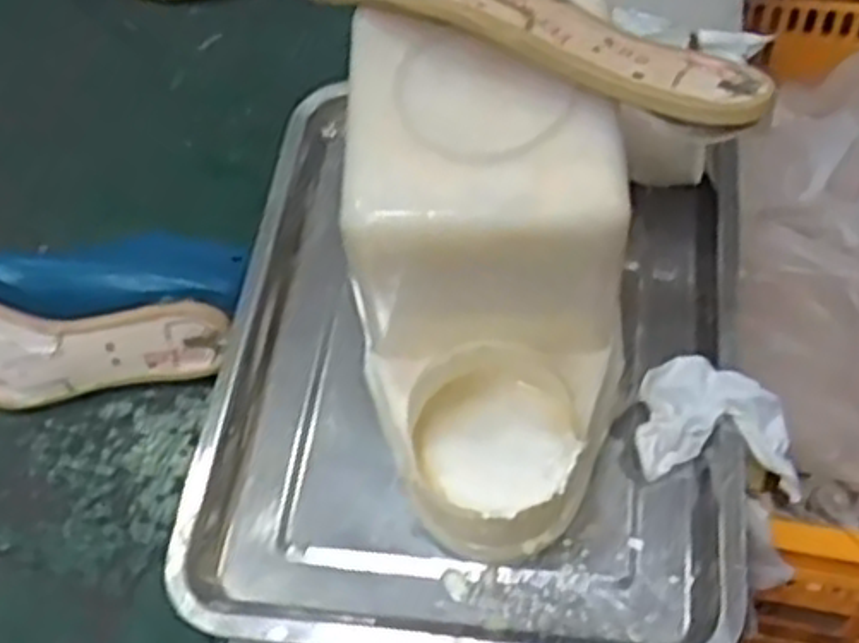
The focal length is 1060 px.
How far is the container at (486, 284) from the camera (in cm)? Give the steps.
Edge pixels: (486, 43), (462, 556)
Real size ≈ 25.8 cm
Apparent size = √((486 - 462)² + (556 - 43)²) = 514 px
Distance from the camera = focal length · real size / apparent size = 1060 · 25.8 / 514 = 53.2 cm
